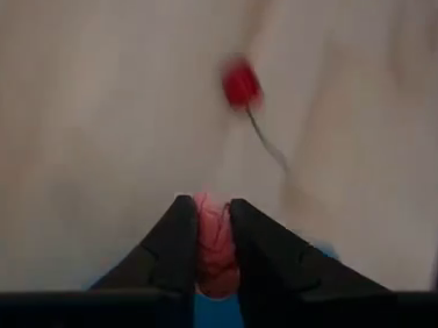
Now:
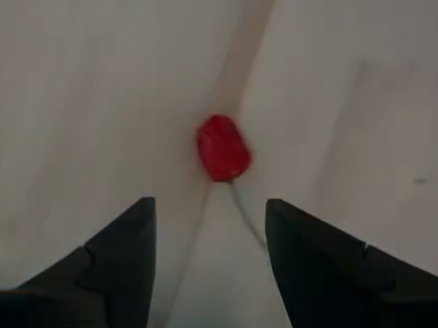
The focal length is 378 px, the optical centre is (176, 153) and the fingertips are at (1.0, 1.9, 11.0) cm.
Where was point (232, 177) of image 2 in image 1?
[248, 104]
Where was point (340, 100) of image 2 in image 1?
[316, 62]
